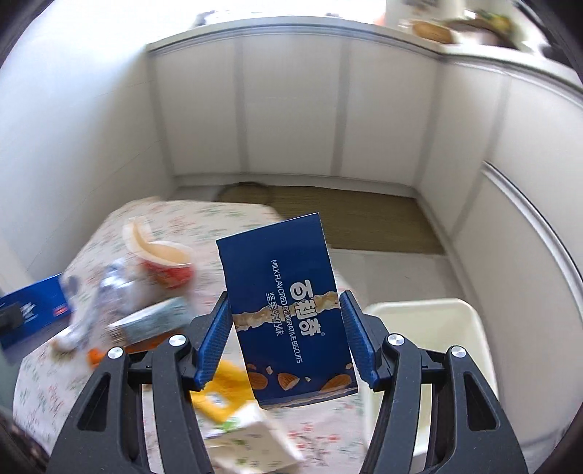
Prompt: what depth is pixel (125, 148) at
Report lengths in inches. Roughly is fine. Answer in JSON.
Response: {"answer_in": 25}

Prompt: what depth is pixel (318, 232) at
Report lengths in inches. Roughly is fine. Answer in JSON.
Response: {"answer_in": 4}

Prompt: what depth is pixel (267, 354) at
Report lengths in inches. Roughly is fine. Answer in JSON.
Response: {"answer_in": 4}

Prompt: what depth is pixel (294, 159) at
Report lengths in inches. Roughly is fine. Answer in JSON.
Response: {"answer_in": 36}

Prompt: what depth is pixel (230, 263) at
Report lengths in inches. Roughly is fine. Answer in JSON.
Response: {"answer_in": 4}

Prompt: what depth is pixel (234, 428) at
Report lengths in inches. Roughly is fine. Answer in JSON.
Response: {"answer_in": 6}

